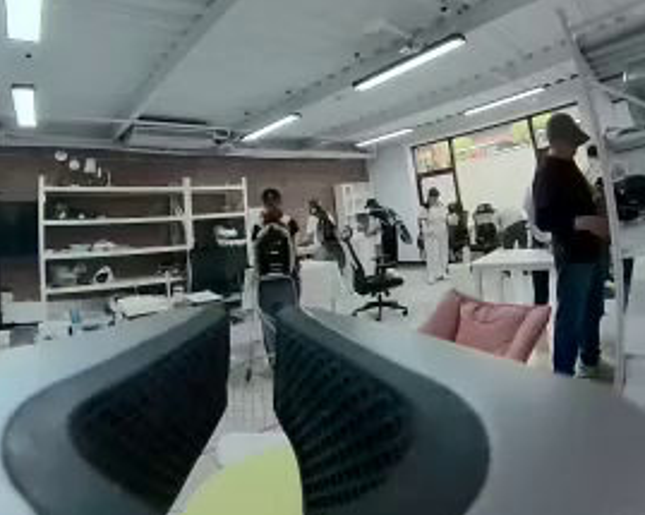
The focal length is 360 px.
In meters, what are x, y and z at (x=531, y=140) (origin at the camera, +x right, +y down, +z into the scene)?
(3.152, -1.536, 4.984)

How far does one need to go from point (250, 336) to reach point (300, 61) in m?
3.186

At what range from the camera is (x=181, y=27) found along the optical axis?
7.580 feet

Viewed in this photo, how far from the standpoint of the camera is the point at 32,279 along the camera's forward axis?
399.1 centimetres

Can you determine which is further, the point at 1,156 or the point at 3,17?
the point at 1,156

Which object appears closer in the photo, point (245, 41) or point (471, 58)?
point (245, 41)

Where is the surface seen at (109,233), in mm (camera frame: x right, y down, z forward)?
(-2917, -192, 4542)

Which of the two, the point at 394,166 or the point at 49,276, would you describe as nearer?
the point at 49,276

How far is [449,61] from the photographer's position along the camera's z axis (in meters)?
3.843

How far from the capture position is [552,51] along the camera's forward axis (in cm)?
374.6

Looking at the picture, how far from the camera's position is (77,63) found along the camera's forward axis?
100.33 inches

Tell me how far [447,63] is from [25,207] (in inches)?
221.93

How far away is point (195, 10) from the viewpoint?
2.124 meters

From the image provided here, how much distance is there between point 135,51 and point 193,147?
7.852ft

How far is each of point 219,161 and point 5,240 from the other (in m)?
3.283

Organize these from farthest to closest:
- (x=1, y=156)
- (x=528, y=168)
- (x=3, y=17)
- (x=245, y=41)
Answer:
(x=528, y=168) > (x=1, y=156) > (x=245, y=41) > (x=3, y=17)

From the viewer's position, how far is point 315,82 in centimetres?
403.8

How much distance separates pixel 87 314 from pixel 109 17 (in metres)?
3.675

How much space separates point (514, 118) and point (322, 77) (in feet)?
9.990

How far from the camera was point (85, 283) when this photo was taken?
422.1cm

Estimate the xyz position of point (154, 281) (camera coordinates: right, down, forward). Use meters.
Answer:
(-2.235, 0.416, 4.718)

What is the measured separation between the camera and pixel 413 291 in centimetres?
564.8

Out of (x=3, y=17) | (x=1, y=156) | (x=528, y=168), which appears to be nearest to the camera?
(x=3, y=17)
